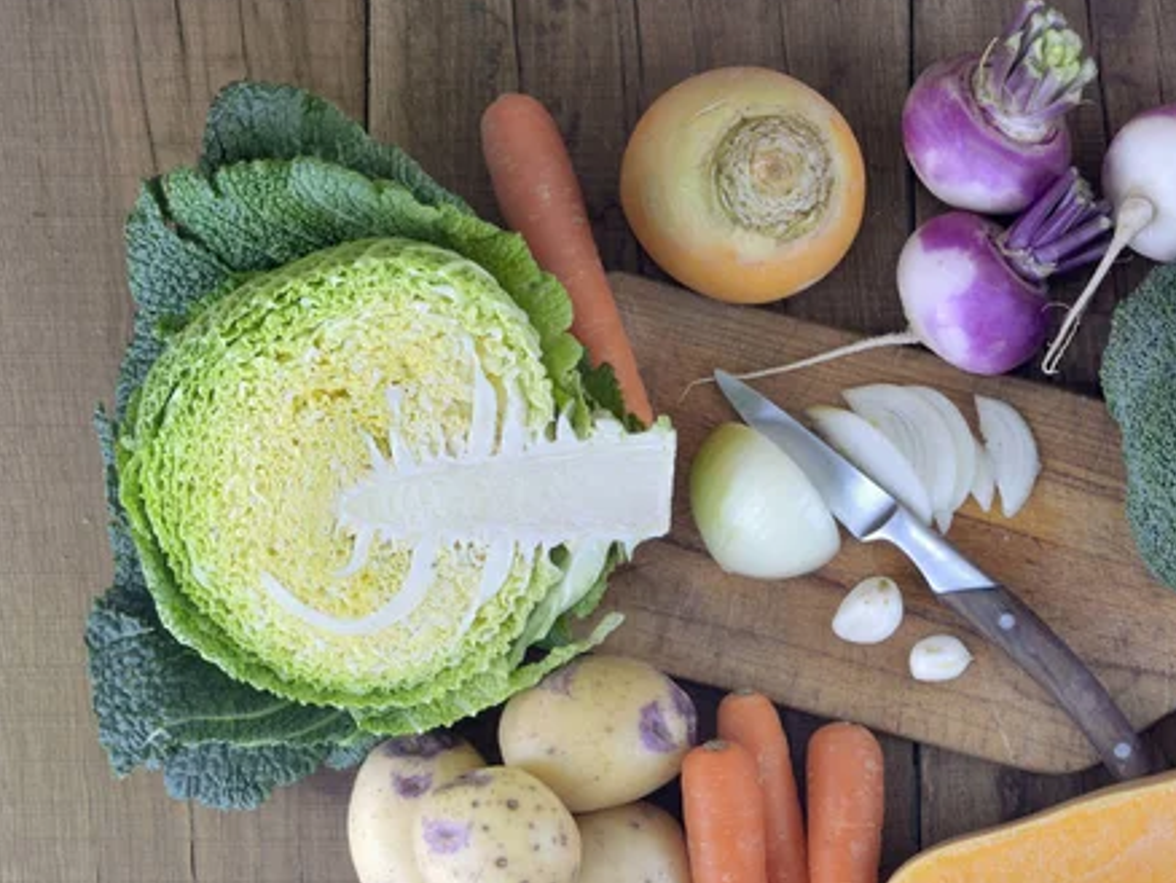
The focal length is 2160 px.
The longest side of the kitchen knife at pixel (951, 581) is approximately 22 centimetres.
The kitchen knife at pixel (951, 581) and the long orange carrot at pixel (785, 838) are 12 centimetres apart.
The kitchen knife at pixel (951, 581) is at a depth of 82 centimetres.
